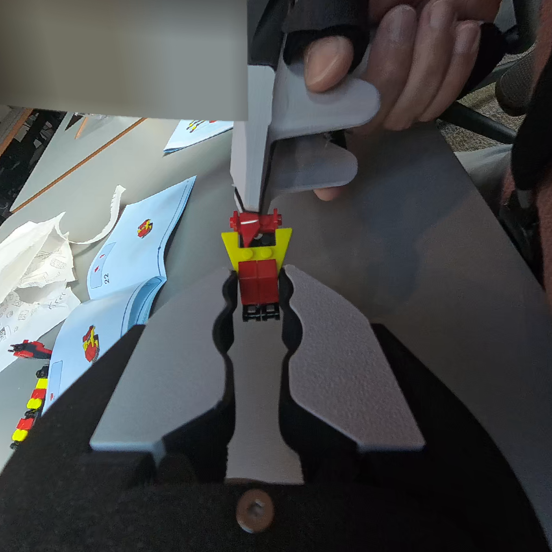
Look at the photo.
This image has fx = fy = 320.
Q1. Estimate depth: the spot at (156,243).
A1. The depth is 28.0 centimetres.

